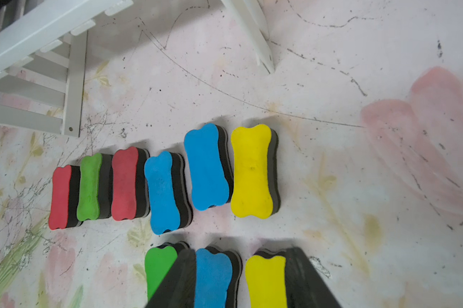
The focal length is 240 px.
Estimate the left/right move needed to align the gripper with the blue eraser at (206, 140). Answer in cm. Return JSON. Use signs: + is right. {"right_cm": -3.1}
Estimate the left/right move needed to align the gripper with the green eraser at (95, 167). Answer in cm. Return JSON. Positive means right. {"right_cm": -16.9}
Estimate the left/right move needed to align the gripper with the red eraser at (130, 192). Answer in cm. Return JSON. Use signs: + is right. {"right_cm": -11.4}
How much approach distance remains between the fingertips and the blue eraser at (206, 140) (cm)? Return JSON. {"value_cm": 13.2}
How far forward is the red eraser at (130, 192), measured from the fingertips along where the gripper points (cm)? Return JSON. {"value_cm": 13.2}
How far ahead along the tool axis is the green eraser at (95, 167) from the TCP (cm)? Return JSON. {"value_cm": 16.6}
